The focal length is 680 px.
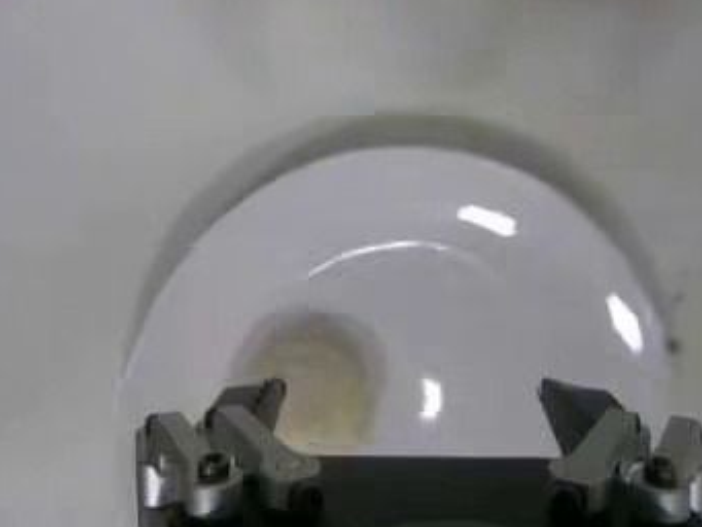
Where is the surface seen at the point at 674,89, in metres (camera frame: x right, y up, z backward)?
(0.193, 0.104, -0.388)

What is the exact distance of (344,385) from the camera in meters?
0.383

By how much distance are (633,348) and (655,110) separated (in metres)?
0.142

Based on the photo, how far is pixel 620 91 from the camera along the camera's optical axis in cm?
38.6

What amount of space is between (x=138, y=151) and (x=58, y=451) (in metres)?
0.171

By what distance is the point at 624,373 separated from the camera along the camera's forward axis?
0.387 meters

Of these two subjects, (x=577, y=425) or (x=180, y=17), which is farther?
(x=180, y=17)

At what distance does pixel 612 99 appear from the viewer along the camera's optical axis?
1.266ft

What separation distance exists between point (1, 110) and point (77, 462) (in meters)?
0.197

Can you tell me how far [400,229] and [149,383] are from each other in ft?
0.528

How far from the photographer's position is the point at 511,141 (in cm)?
38.4

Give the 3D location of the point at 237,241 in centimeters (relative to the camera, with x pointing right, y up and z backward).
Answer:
(-6.0, 1.2, -36.5)

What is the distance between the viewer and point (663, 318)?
0.395m

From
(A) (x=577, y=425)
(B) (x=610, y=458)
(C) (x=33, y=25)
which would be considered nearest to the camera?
(B) (x=610, y=458)

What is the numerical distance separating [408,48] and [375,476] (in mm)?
277

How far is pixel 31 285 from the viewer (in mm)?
375

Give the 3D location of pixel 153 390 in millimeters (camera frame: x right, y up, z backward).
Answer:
(-107, -68, -374)

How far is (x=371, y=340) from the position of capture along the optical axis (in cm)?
38.3

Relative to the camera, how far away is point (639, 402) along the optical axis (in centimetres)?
38.6

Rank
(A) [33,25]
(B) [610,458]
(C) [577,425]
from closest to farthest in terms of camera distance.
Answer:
(B) [610,458] < (C) [577,425] < (A) [33,25]

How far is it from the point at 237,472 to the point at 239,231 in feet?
0.729

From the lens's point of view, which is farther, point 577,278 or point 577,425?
point 577,278
